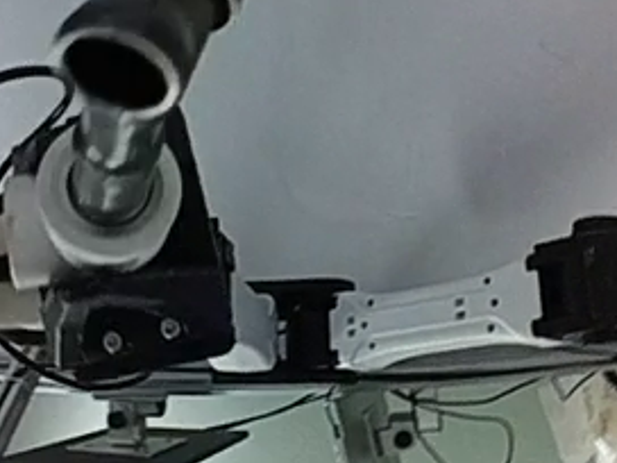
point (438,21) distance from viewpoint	62.3 cm
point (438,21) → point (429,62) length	3.8 cm
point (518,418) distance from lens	145.4 cm
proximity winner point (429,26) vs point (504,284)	point (504,284)
